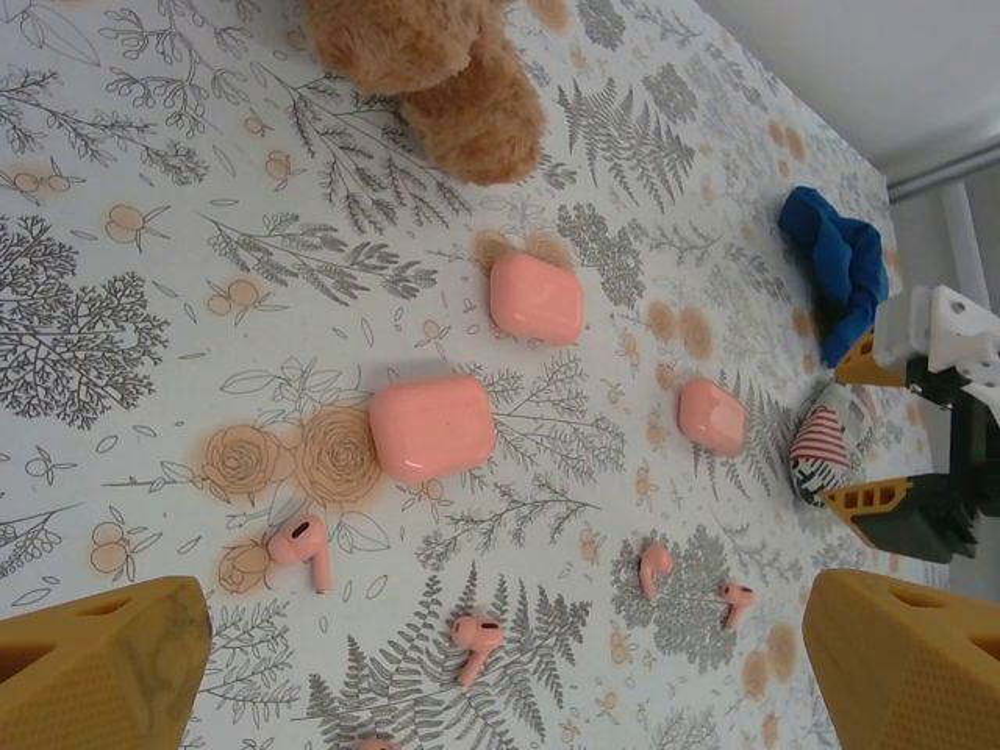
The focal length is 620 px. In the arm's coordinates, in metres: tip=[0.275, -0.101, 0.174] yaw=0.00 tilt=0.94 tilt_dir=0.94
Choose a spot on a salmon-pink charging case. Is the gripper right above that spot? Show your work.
Salmon-pink charging case: pixel (432, 425)
Spot straight below the gripper: (215, 572)
Gap right in the picture ≈ 0.079 m
Gap up in the picture ≈ 0.059 m
Picture right, in the arm's axes = (cos(yaw), sin(yaw)) = (cos(0.00), sin(0.00)) = (1.000, 0.000)
Picture up, in the arm's axes = (-sin(yaw), cos(yaw)) = (0.000, 1.000)
Move = gap right * picture right + gap up * picture up = 0.079 * (1.000, 0.000) + 0.059 * (0.000, 1.000) = (0.079, 0.059) m
New position = tip + move = (0.275, -0.101) + (0.079, 0.059) = (0.354, -0.042) m
Length of the move = sqrt(0.079^2 + 0.059^2) = 0.099 m
Lined up (within 0.02 m)? 0.099 >= 0.02, so no
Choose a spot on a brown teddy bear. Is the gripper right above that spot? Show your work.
Brown teddy bear: pixel (439, 53)
Spot straight below the gripper: (215, 572)
Gap right in the picture ≈ 0.035 m
Gap up in the picture ≈ 0.179 m
Picture right, in the arm's axes = (cos(yaw), sin(yaw)) = (cos(0.00), sin(0.00)) = (1.000, 0.000)
Picture up, in the arm's axes = (-sin(yaw), cos(yaw)) = (0.000, 1.000)
Move = gap right * picture right + gap up * picture up = 0.035 * (1.000, 0.000) + 0.179 * (0.000, 1.000) = (0.035, 0.179) m
New position = tip + move = (0.275, -0.101) + (0.035, 0.179) = (0.310, 0.078) m
Length of the move = sqrt(0.035^2 + 0.179^2) = 0.182 m
Lined up (within 0.02 m)? 0.182 >= 0.02, so no
